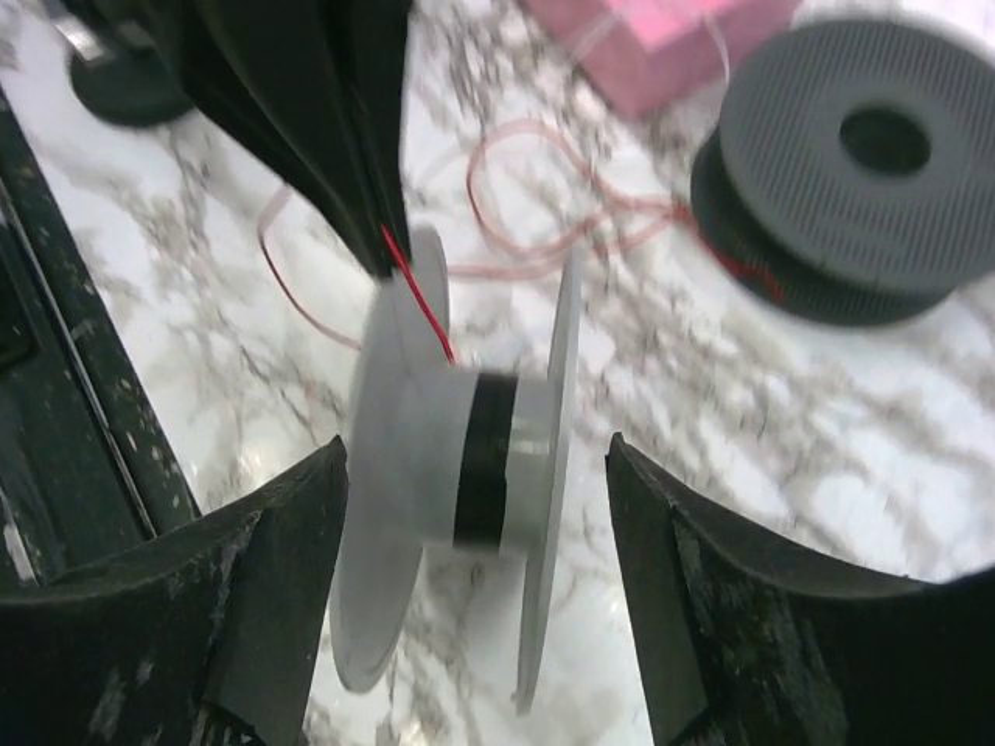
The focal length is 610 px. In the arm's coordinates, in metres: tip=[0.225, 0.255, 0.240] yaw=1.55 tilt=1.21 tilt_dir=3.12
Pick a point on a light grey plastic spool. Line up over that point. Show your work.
Light grey plastic spool: at (426, 412)
Spot straight below the gripper: (486, 505)
Gap right in the image ≈ -0.023 m
Gap up in the image ≈ 0.036 m
Image right, in the arm's axes = (cos(yaw), sin(yaw)) = (cos(1.55), sin(1.55)) = (0.021, 1.000)
Image up, in the arm's axes = (-sin(yaw), cos(yaw)) = (-1.000, 0.021)
Move = gap right · image right + gap up · image up = -0.023 · (0.021, 1.000) + 0.036 · (-1.000, 0.021) = (-0.036, -0.022) m
New position = tip + move = (0.225, 0.255) + (-0.036, -0.022) = (0.189, 0.233) m
Distance to move = √((-0.036)² + (-0.022)²) = 0.042 m
Already lined up (within 0.02 m)? 0.042 ≥ 0.02, so no
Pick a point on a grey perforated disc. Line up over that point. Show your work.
Grey perforated disc: at (858, 123)
Spot straight below the gripper: (486, 505)
Gap right in the image ≈ 0.236 m
Gap up in the image ≈ 0.245 m
Image right, in the arm's axes = (cos(yaw), sin(yaw)) = (cos(1.55), sin(1.55)) = (0.021, 1.000)
Image up, in the arm's axes = (-sin(yaw), cos(yaw)) = (-1.000, 0.021)
Move = gap right · image right + gap up · image up = 0.236 · (0.021, 1.000) + 0.245 · (-1.000, 0.021) = (-0.240, 0.241) m
New position = tip + move = (0.225, 0.255) + (-0.240, 0.241) = (-0.015, 0.496) m
Distance to move = √((-0.240)² + 0.241²) = 0.340 m
Already lined up (within 0.02 m)? 0.340 ≥ 0.02, so no
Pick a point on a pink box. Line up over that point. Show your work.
Pink box: at (655, 55)
Spot straight below the gripper: (486, 505)
Gap right in the image ≈ 0.108 m
Gap up in the image ≈ 0.289 m
Image right, in the arm's axes = (cos(yaw), sin(yaw)) = (cos(1.55), sin(1.55)) = (0.021, 1.000)
Image up, in the arm's axes = (-sin(yaw), cos(yaw)) = (-1.000, 0.021)
Move = gap right · image right + gap up · image up = 0.108 · (0.021, 1.000) + 0.289 · (-1.000, 0.021) = (-0.287, 0.114) m
New position = tip + move = (0.225, 0.255) + (-0.287, 0.114) = (-0.062, 0.369) m
Distance to move = √((-0.287)² + 0.114²) = 0.309 m
Already lined up (within 0.02 m)? 0.309 ≥ 0.02, so no
